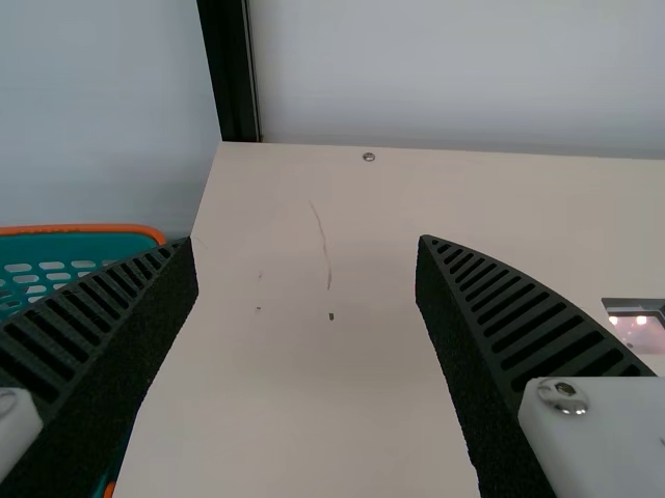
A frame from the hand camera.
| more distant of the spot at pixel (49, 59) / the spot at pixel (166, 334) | the spot at pixel (49, 59) |
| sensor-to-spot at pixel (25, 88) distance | 44.9cm |
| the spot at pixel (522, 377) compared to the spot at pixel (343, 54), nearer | the spot at pixel (522, 377) |
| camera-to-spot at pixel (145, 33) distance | 40.6cm |
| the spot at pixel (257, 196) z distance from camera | 40.5cm |
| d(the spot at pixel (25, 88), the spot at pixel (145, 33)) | 16.5cm |
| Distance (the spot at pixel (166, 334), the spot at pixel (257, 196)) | 30.0cm |
